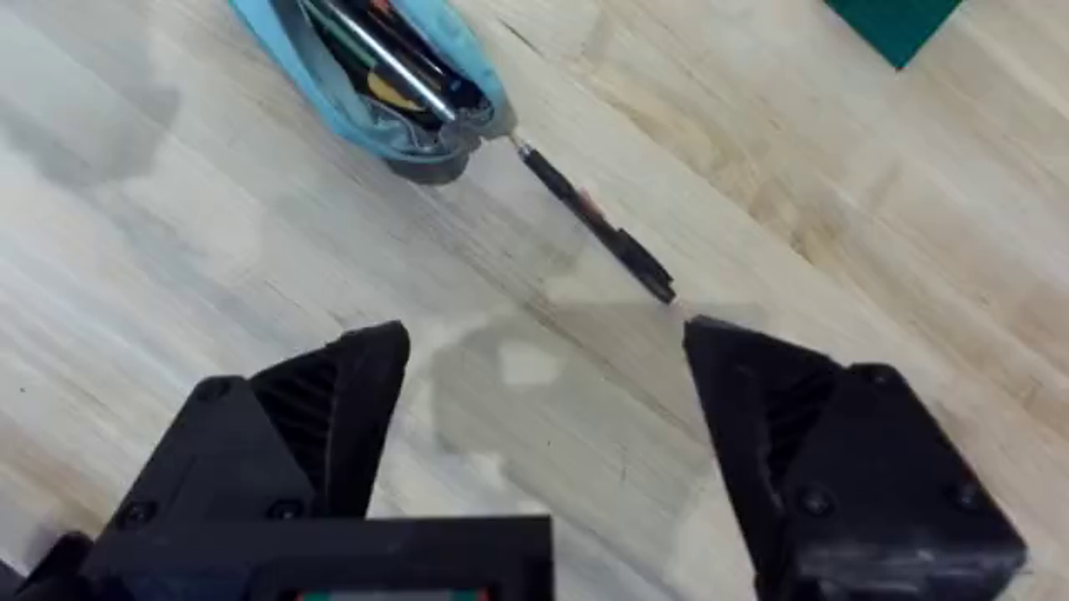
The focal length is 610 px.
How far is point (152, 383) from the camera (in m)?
0.37
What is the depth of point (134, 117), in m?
0.38
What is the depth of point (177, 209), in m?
0.38
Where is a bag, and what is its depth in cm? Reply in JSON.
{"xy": [425, 151], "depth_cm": 32.7}
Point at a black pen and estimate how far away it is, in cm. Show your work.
Pixel: (643, 266)
Endpoints: (515, 138), (673, 296)
Apparent size = sqrt((673 - 515)^2 + (296 - 138)^2) = 223 px
Physical size ≈ 14.0 cm
Depth = focal length * physical size / apparent size = 610 * 14.0 / 223 = 38.3 cm
